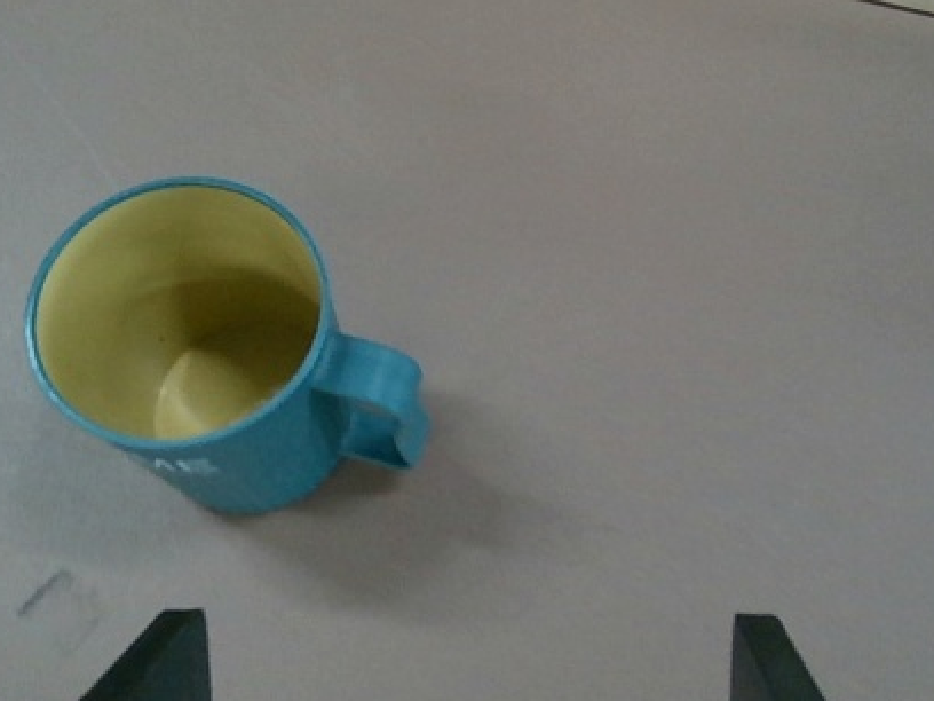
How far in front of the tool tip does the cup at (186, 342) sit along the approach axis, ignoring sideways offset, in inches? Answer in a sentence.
The along-axis distance from the fingertips to the cup at (186, 342) works out to 6.7 in.
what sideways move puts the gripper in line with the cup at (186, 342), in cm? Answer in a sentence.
In the left-right direction, the cup at (186, 342) is displaced from the claw by 11.7 cm left.
